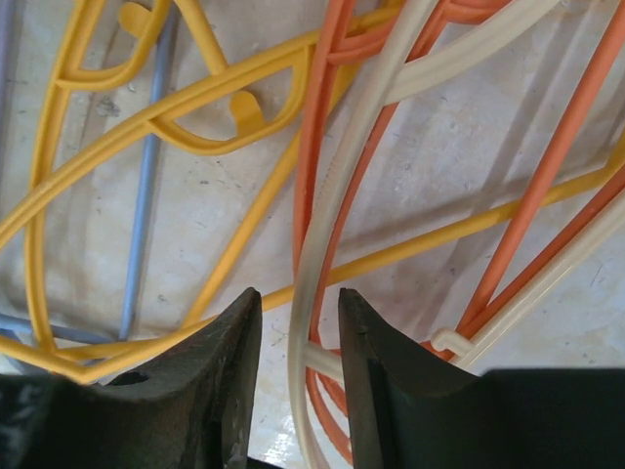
<question>How far is point (532, 241) from me, looking through this camera (centimeters)?</question>
<answer>about 18.6 centimetres</answer>
<question>Estimate how far from the lens point (181, 141) is. [centimeters]</question>
<answer>about 14.9 centimetres</answer>
<question>Using depth, how far is point (558, 113) from point (532, 241) (centimeters)?</question>
<answer>about 5.5 centimetres</answer>
